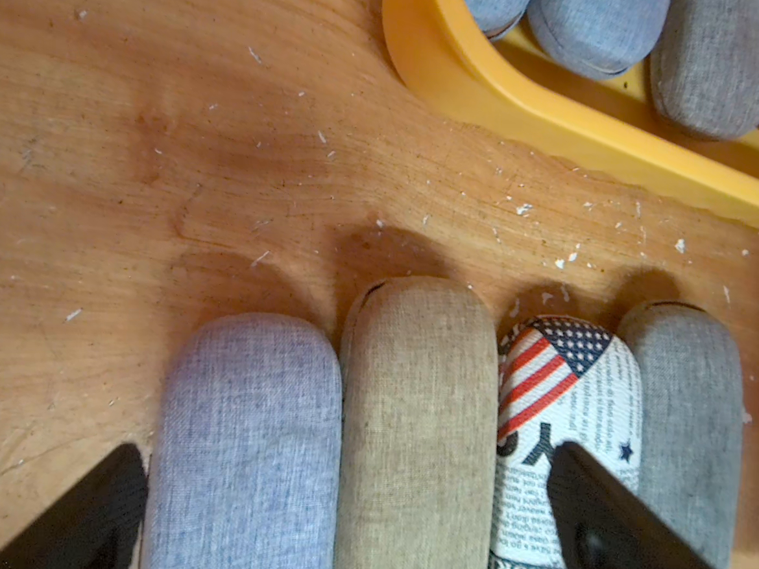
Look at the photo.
fingertips—the oblong lavender fabric case at pixel [597, 8] distance?
A. 7 centimetres B. 31 centimetres C. 18 centimetres D. 11 centimetres
C. 18 centimetres
